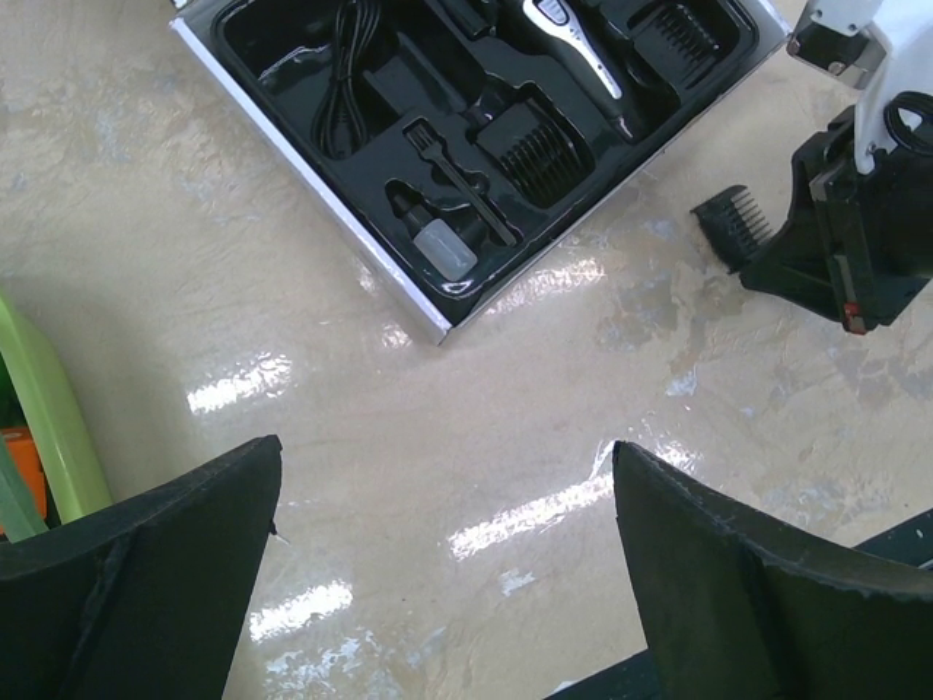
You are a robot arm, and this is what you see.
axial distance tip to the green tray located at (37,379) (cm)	7.0
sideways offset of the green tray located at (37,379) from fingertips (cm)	left by 17.6
